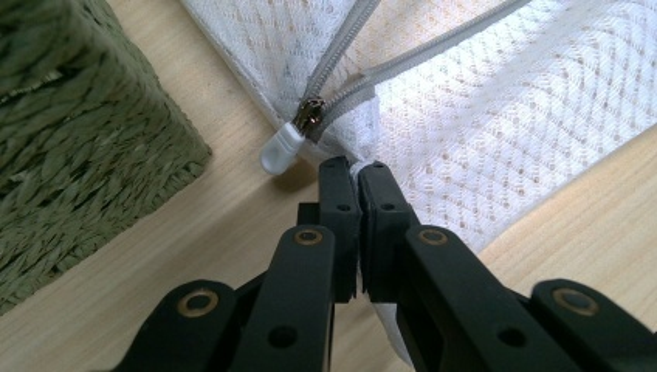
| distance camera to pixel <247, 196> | 118 millimetres. |
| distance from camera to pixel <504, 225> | 124 millimetres. |
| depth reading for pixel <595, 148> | 131 millimetres. |
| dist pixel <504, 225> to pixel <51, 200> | 135 millimetres. |
